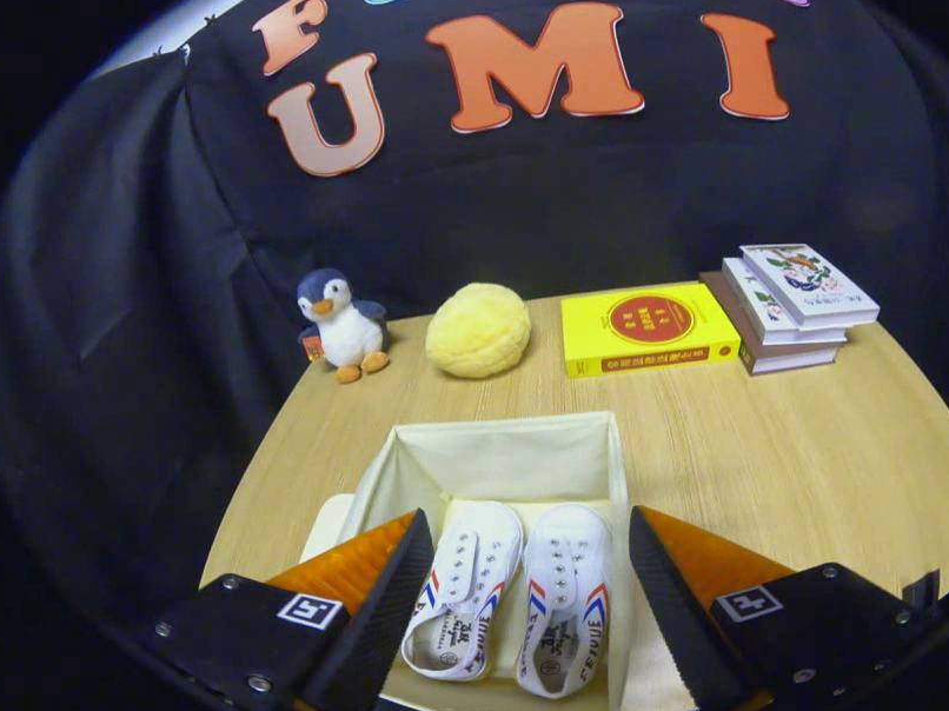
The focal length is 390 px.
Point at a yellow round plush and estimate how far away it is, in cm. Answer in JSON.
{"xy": [477, 331], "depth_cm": 53.5}
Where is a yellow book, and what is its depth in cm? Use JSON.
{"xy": [648, 331], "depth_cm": 55.3}
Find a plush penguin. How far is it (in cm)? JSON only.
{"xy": [342, 327], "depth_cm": 61.0}
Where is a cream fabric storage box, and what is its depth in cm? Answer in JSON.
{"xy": [499, 453], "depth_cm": 31.9}
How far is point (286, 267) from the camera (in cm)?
82.9
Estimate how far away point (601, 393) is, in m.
0.52
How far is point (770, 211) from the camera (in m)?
0.62
